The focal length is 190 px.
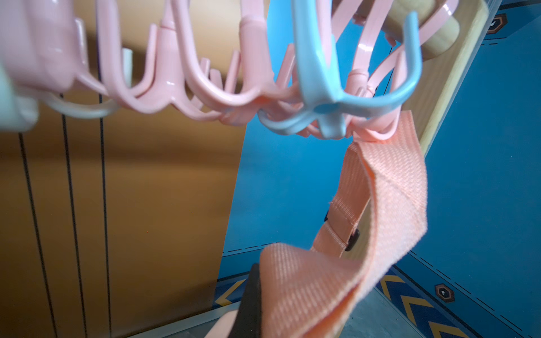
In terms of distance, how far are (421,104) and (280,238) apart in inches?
16.47

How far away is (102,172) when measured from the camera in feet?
0.87

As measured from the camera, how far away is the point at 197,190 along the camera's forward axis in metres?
0.34

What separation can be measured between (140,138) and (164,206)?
0.12m

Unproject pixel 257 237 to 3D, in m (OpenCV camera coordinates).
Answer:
(-0.019, 0.163, 0.460)

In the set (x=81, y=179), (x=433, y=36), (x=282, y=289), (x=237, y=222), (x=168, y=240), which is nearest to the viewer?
(x=282, y=289)

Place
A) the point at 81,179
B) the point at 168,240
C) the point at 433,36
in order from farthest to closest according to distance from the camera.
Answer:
the point at 168,240 → the point at 81,179 → the point at 433,36

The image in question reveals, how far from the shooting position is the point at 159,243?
346 millimetres

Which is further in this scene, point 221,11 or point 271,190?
point 271,190

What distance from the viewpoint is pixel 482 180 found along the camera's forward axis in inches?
19.69

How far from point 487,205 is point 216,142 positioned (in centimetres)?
69.6

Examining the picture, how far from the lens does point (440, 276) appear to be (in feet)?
1.86

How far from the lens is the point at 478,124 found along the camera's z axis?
509 mm

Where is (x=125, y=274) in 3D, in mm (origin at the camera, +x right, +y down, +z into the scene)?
(-248, 181, 337)

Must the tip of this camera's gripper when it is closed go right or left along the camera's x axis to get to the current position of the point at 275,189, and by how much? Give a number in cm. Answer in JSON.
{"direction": "right", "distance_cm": 2.4}

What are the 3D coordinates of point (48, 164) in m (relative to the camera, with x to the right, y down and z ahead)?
(-0.270, -0.002, 0.236)

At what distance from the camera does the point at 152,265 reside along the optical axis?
1.168ft

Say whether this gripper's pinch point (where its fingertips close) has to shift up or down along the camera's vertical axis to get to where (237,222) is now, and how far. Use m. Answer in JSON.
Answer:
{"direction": "down", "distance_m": 0.066}

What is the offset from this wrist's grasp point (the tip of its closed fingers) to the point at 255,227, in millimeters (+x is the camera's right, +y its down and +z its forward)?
(-22, 85, 349)

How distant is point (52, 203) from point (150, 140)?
14.4 cm

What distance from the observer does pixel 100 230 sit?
0.29m

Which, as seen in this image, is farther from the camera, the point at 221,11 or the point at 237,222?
the point at 237,222

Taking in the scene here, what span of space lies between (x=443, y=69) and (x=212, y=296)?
0.56 m

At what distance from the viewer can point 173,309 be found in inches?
16.65

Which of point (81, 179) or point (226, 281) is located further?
point (226, 281)

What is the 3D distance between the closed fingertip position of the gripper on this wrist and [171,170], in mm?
264

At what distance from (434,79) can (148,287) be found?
516 mm
